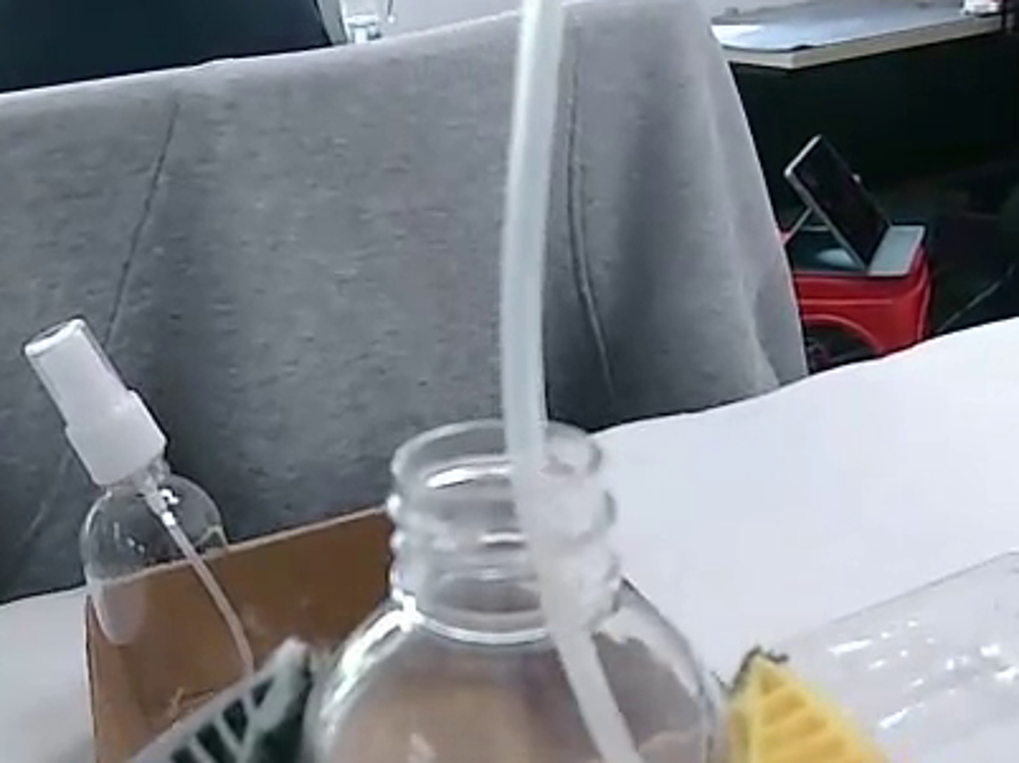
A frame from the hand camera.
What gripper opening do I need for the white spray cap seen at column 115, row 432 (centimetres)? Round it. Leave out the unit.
2
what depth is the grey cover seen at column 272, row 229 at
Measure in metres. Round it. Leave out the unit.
0.52
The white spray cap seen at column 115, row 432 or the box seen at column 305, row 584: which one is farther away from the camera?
box
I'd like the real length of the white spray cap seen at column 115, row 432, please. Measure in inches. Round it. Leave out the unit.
2
